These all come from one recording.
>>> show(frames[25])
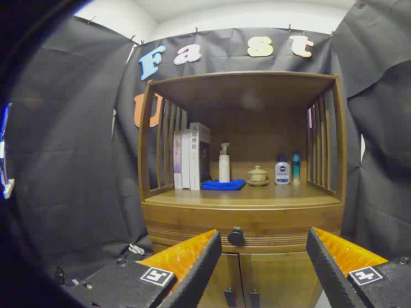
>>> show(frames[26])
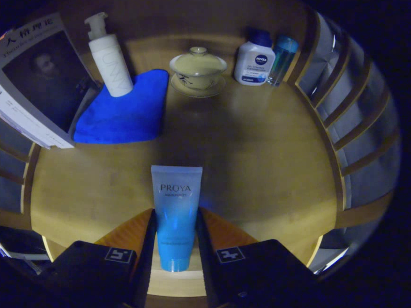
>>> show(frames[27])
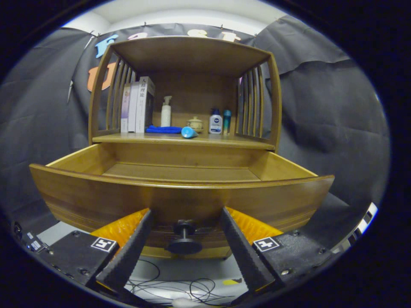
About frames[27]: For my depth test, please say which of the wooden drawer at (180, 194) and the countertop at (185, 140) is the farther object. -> the countertop
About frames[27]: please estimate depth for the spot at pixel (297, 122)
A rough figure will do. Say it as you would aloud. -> seventy-five centimetres
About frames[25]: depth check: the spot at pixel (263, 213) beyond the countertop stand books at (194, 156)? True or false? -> false
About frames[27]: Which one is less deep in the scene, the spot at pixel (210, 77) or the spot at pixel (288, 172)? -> the spot at pixel (288, 172)
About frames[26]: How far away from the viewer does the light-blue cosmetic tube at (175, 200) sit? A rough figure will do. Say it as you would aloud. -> twelve centimetres
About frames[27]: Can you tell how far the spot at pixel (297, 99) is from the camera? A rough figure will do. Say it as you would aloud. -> sixty-nine centimetres
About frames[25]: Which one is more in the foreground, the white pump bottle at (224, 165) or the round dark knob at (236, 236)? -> the round dark knob
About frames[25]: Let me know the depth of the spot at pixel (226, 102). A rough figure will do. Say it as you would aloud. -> seventy centimetres
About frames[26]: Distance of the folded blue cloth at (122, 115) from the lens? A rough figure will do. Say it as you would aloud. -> seventeen centimetres
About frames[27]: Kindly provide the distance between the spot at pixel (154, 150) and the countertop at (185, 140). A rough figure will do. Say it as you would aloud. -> fourteen centimetres
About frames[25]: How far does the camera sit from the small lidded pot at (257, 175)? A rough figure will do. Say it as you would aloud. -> seventy-seven centimetres
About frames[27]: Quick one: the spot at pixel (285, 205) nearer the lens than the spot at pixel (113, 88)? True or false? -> true
